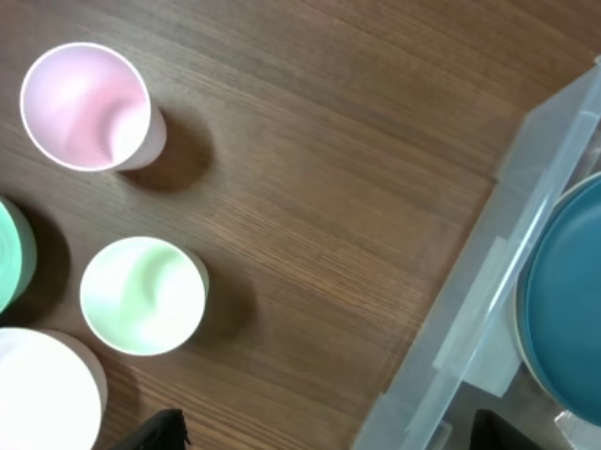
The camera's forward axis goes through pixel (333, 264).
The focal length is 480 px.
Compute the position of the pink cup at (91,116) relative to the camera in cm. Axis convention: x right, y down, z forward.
(-18.5, -11.4, 36.3)

